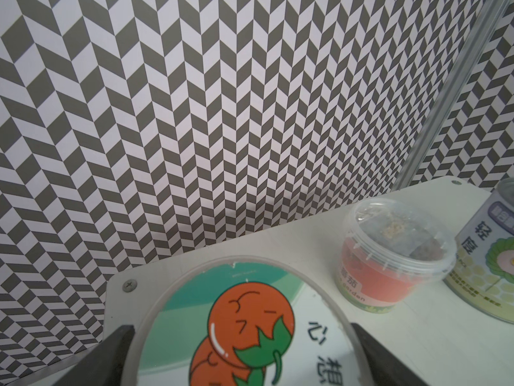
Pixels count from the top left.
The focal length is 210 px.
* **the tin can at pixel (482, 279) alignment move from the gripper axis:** 8.1 in to the right; 1.5 in down.
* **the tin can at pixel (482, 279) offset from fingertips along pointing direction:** 2.6 in.
